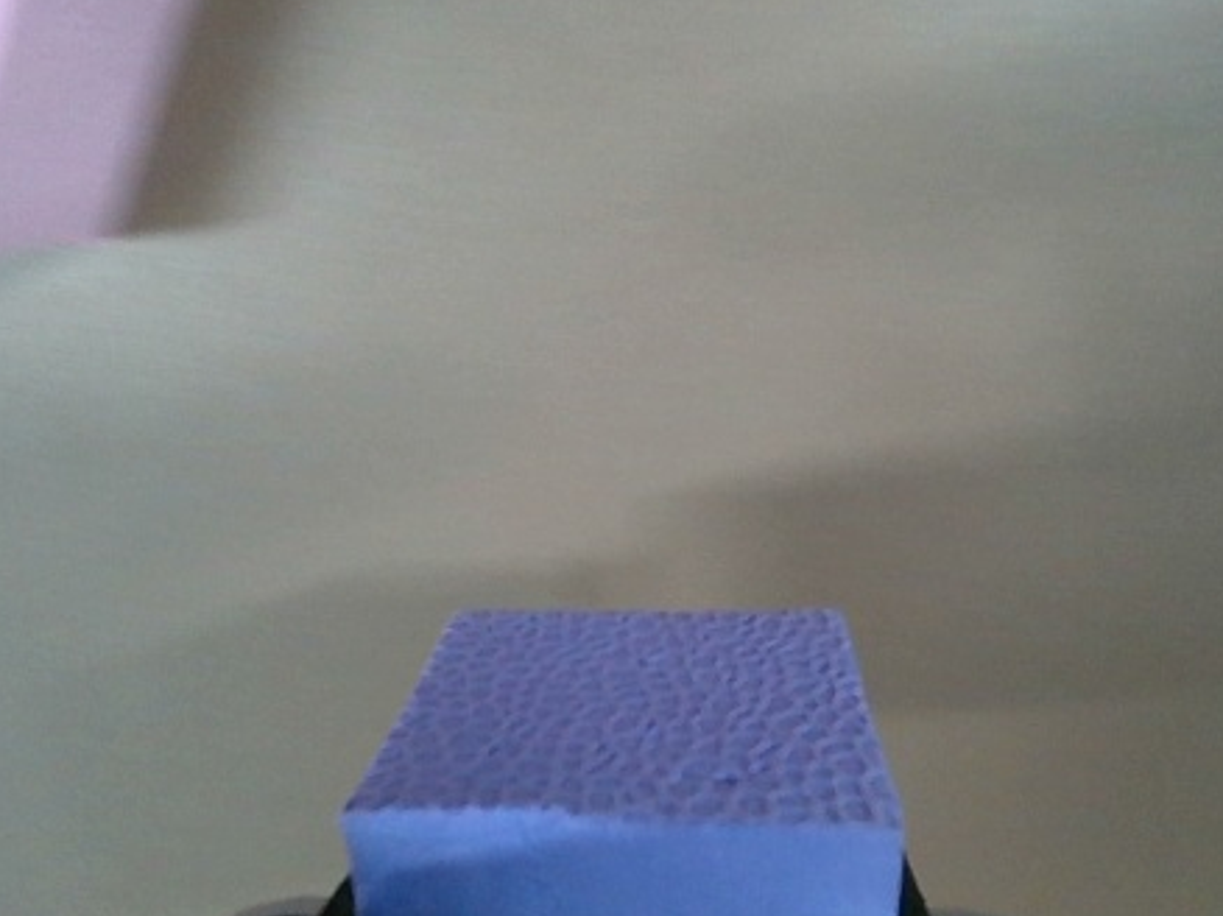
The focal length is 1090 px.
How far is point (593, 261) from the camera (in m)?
0.23
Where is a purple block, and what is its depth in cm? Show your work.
Position in the image: (626, 819)
Edges: (353, 869), (900, 869)
Span in the image = 900 - 353 = 547 px
True span ~ 5.7 cm
Depth = focal length * true span / span in the image = 1090 * 5.7 / 547 = 11.4 cm
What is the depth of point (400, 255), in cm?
22.6
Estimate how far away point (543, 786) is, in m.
0.11
